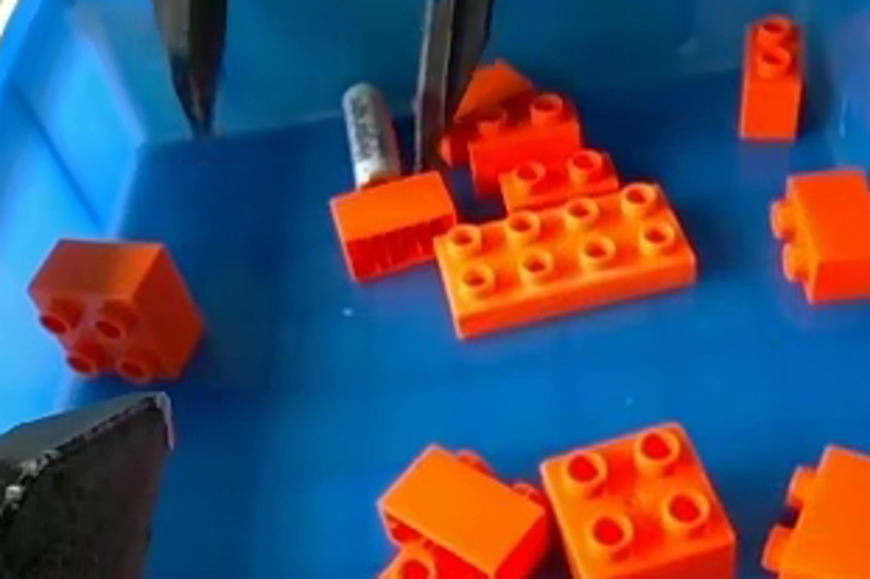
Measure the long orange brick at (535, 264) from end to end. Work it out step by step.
Physical size ~ 5.8 cm
Opposite edges: (447, 286), (681, 230)
Size in the image = sqrt((681 - 447)**2 + (286 - 230)**2) = 241 px
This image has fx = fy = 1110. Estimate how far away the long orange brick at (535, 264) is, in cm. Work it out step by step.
Depth = focal length * physical size / size in the image = 1110 * 5.8 / 241 = 26.7 cm
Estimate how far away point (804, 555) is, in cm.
20.4
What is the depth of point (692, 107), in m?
0.317
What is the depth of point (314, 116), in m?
0.336
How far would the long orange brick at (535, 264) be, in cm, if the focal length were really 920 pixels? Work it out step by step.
Depth = focal length * physical size / size in the image = 920 * 5.8 / 241 = 22.1 cm
